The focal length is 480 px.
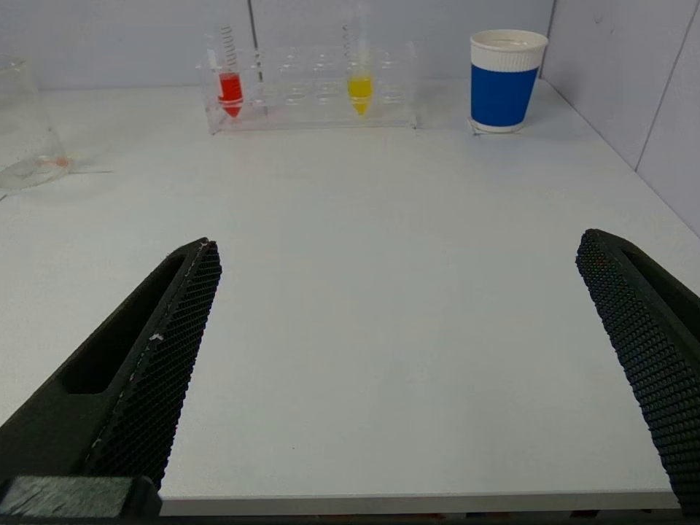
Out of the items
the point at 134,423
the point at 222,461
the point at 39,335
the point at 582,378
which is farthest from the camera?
the point at 39,335

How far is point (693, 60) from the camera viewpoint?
35.8 centimetres

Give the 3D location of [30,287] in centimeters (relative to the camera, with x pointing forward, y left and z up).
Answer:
(34.0, 22.7, -1.8)

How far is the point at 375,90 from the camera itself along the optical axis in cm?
54.2

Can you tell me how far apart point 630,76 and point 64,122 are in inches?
25.18

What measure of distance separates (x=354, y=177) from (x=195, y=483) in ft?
0.99

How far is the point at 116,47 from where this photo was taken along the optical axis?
66.1cm

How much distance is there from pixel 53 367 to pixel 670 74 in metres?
0.50

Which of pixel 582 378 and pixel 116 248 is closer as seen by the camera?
pixel 582 378

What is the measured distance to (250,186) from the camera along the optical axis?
0.45m

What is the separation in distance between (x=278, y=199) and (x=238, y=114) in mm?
182

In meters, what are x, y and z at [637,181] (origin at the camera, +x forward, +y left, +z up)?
(0.428, -0.264, 0.075)

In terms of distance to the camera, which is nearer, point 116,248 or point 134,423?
point 134,423

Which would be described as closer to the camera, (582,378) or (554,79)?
(582,378)

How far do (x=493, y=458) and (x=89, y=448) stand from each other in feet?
0.66

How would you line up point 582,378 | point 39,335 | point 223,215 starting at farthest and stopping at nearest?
point 223,215, point 39,335, point 582,378

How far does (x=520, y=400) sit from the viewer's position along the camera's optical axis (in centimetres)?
24.8

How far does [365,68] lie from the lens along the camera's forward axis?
0.54 meters

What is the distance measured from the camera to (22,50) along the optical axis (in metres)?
0.67

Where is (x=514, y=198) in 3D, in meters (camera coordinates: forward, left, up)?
(0.411, -0.143, 0.056)

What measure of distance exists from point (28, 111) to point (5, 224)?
0.11m

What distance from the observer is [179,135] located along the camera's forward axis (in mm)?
544

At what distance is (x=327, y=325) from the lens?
0.981 ft
